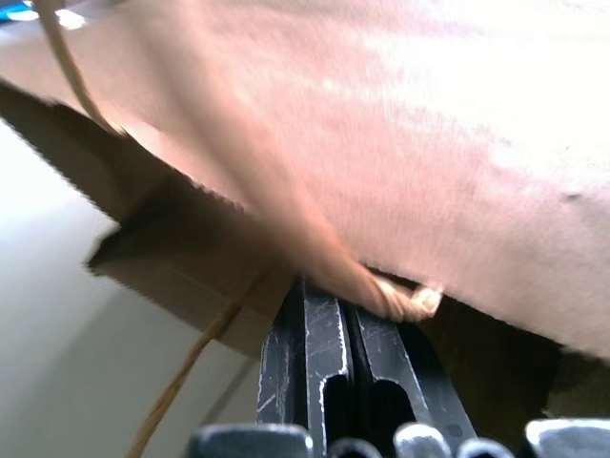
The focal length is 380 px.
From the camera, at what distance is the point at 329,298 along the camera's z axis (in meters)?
0.072

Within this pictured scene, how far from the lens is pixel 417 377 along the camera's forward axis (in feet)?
0.200

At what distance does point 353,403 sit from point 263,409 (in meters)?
0.015

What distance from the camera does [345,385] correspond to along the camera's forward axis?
6.1cm

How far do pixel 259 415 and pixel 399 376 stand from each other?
2.3cm

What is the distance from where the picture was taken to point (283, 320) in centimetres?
7.0

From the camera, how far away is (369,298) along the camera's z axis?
0.069m

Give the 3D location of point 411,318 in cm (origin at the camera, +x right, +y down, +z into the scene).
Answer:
(2.0, 1.6, 6.9)

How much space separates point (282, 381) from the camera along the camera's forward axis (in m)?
0.061

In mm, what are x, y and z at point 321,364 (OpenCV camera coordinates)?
(4, 22, 61)

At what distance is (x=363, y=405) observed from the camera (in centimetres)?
6.3

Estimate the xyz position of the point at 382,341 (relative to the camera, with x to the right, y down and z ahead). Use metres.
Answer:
(0.014, 0.019, 0.065)

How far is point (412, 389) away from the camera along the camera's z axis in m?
0.059

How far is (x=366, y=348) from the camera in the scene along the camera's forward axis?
6.4 cm
